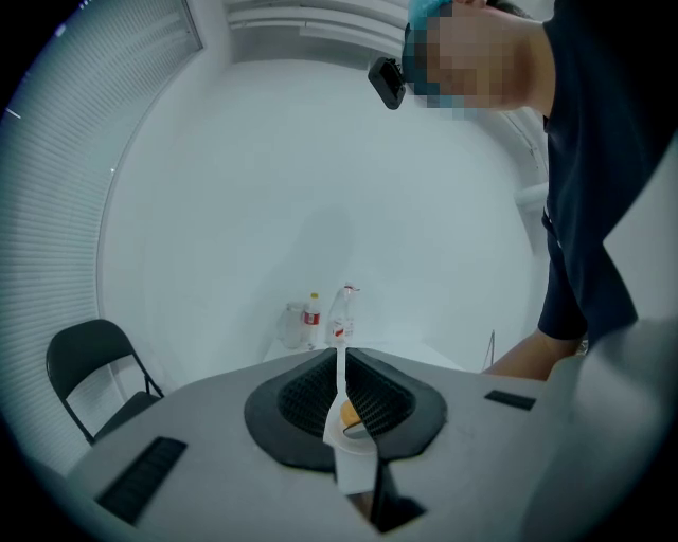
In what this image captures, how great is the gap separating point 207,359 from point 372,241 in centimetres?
104.3

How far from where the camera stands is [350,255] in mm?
735

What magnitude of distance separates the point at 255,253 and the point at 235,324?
34.9 cm

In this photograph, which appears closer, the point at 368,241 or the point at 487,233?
the point at 368,241

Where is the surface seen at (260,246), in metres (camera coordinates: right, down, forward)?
(-0.357, -0.108, 0.665)

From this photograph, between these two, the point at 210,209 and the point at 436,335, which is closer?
the point at 210,209

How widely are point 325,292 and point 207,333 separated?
636 mm

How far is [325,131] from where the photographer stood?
71.0 cm

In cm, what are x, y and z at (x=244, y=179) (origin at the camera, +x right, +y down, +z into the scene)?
(-46.4, -44.0, 64.4)

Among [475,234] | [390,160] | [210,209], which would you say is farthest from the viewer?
[475,234]

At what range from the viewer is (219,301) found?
2.087ft

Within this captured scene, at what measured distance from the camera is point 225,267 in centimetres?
63.7

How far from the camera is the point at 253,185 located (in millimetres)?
654

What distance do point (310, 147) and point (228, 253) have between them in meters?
0.665

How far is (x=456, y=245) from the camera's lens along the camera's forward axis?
852 mm

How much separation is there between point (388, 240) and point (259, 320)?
28.53 inches

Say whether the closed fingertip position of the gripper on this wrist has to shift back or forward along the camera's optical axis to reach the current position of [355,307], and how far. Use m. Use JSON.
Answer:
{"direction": "forward", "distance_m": 0.631}

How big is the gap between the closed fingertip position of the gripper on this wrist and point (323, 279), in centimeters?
61.1

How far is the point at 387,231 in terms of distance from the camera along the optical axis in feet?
2.516

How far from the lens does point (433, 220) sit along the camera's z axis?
2.689 feet

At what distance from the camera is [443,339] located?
845mm

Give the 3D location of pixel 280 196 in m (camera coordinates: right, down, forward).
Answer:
(-0.278, -0.344, 0.677)

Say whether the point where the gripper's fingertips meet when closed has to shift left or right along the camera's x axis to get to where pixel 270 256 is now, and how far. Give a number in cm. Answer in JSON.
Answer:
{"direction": "left", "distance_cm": 31.6}

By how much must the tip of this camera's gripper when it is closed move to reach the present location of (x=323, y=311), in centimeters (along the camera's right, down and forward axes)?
(-8.3, 13.7, 60.6)

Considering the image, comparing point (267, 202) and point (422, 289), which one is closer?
point (267, 202)

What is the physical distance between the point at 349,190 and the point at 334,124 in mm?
440

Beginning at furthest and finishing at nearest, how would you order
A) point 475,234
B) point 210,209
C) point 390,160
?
1. point 475,234
2. point 390,160
3. point 210,209
